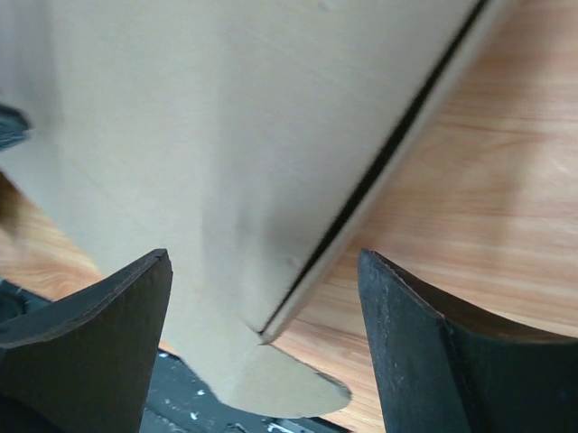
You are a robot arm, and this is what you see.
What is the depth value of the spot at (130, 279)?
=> 10.8 centimetres
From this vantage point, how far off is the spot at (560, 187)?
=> 17.0 centimetres
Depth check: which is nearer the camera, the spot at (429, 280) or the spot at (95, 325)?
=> the spot at (95, 325)
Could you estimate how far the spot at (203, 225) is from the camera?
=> 18.2 centimetres
